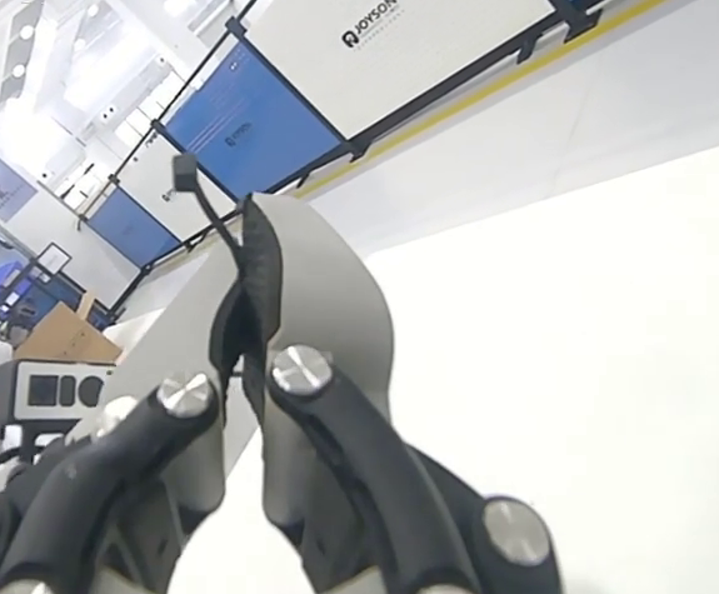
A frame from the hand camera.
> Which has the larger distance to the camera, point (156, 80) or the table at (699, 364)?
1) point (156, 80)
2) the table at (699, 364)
1
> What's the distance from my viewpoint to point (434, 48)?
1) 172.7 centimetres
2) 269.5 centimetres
2
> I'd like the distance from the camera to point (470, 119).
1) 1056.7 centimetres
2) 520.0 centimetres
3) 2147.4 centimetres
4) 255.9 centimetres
4
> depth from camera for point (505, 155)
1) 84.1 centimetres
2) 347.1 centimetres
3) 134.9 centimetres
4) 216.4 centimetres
4
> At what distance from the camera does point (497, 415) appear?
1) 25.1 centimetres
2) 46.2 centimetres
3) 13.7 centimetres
2
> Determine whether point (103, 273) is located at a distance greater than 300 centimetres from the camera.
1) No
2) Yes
2
